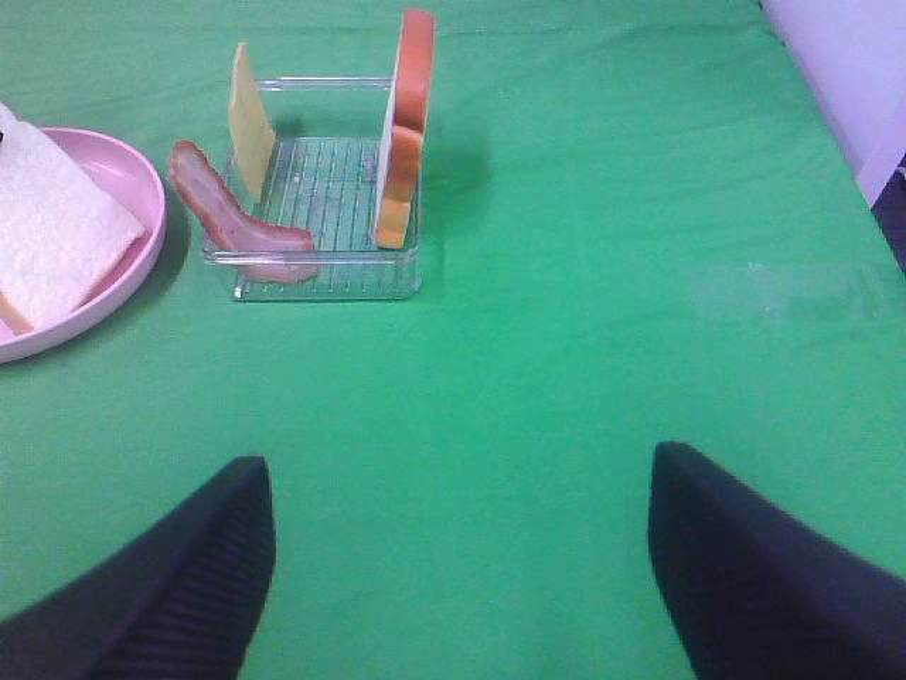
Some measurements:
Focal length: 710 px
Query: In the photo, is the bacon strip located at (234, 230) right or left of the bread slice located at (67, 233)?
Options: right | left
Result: right
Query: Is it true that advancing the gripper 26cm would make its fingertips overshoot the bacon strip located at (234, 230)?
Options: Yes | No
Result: No
